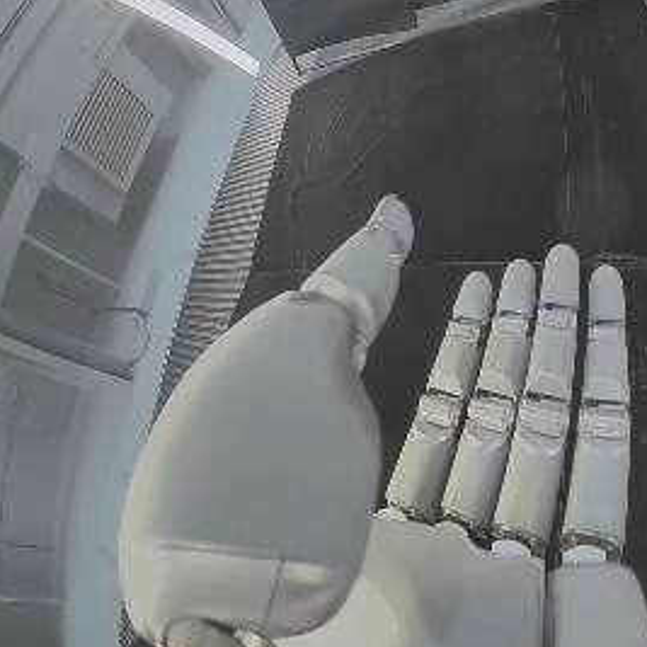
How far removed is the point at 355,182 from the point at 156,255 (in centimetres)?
144.3

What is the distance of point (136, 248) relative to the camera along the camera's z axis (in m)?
2.052

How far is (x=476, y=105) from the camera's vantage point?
83.8 centimetres

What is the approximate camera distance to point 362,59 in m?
1.254

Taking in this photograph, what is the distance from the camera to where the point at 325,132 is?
1.261 meters

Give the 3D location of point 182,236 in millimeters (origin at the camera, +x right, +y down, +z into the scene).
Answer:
(-822, -402, 1827)

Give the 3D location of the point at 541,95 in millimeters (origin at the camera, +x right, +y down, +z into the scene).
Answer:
(589, -520, 706)

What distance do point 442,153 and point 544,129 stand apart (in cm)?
29.7

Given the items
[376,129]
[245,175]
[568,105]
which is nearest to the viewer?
[568,105]

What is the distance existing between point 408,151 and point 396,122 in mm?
138

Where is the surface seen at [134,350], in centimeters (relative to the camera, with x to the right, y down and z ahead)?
(-113.4, 12.1, 182.2)

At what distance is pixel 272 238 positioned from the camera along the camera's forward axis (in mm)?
1254

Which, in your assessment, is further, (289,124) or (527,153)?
(289,124)

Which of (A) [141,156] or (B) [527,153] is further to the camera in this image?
(A) [141,156]

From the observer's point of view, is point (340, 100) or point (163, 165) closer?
point (340, 100)

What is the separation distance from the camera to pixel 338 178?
1137mm

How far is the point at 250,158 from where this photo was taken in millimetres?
1586

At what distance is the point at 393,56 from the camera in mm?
1135

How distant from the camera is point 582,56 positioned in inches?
25.22

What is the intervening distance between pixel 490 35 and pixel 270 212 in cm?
99.5

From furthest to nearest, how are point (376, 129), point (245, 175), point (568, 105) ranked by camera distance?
1. point (245, 175)
2. point (376, 129)
3. point (568, 105)

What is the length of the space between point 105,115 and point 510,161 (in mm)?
2155

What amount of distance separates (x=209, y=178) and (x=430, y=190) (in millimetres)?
1398
